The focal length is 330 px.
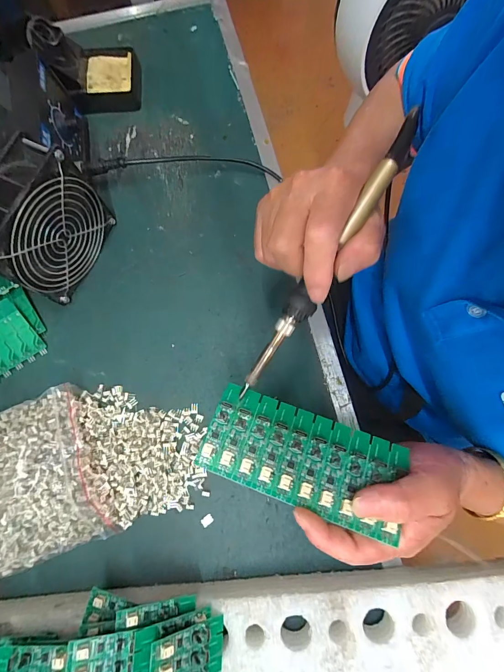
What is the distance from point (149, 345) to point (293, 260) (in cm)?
21.3

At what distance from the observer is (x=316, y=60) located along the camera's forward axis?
53.41 inches

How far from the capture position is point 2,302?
0.343 meters

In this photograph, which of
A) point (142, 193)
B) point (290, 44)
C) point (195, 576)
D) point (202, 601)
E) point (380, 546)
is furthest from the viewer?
point (290, 44)

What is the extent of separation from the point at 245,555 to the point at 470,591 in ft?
0.656

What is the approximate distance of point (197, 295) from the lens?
0.370 metres

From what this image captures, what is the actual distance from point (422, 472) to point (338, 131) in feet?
4.709

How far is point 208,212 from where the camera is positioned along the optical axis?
394 millimetres

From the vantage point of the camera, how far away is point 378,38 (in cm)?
46.2

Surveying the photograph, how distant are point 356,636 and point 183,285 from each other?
365 millimetres

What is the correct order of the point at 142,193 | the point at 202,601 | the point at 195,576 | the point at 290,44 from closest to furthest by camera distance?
the point at 202,601 < the point at 195,576 < the point at 142,193 < the point at 290,44

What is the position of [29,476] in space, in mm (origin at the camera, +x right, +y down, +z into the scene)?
(-201, 127, 295)

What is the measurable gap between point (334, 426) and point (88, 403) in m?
0.255

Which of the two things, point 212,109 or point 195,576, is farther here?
point 212,109

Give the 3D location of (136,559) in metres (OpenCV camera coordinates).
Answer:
(-0.112, 0.217, 0.316)

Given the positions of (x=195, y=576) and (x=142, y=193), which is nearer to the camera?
(x=195, y=576)

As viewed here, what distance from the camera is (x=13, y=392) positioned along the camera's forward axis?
350mm

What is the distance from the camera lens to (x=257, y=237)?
0.240 m

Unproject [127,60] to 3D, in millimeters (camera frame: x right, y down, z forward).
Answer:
(-158, -347, 411)

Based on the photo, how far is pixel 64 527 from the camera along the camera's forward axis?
0.299 metres

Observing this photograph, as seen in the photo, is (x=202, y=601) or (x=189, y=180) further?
(x=189, y=180)

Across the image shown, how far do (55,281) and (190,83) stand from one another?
0.322 metres

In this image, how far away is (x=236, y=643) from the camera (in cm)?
27.6
